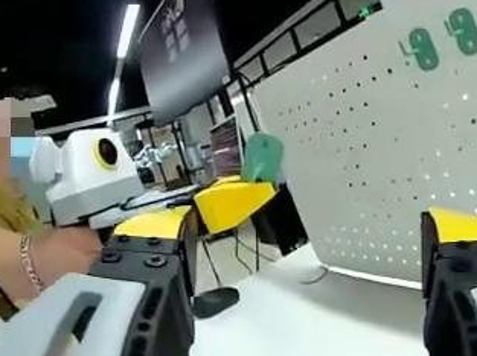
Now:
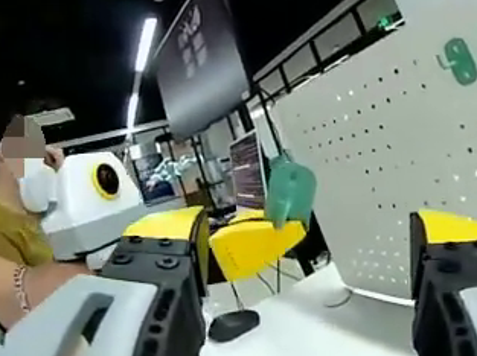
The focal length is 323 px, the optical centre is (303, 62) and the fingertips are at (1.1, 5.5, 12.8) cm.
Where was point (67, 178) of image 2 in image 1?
[73, 152]
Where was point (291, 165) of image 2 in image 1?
[263, 135]
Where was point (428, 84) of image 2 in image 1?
[394, 69]
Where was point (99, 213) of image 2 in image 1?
[101, 181]
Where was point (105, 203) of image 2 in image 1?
[106, 172]
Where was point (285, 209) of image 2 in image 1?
[257, 171]
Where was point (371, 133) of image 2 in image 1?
[342, 114]
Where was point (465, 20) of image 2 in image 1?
[427, 11]
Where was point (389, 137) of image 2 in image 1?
[358, 119]
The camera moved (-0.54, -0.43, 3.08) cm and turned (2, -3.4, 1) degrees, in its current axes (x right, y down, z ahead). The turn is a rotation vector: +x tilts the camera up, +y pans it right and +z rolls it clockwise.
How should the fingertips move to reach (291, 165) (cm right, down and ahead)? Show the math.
Same point in image 1: (263, 135)
Lens distortion: too large to triangulate
Depth ≈ 16.4 cm
Right of the camera ≈ -0.6 cm
Down from the camera ≈ 5.5 cm
From the fingertips = (right, down, depth) - fingertips = (-0.6, 5.5, 16.4) - (1.1, 5.5, 12.8) = (-1.7, 0.0, 3.6) cm
Between the fingers? no
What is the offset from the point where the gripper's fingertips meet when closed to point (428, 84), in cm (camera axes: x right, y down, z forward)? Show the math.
Same point in image 1: (394, 69)
Lens distortion: too large to triangulate
Depth ≈ 30.8 cm
Right of the camera ≈ 12.7 cm
Down from the camera ≈ 2.2 cm
From the fingertips = (right, down, depth) - fingertips = (12.7, 2.2, 30.8) - (1.1, 5.5, 12.8) = (11.6, -3.3, 18.0) cm
Between the fingers? no
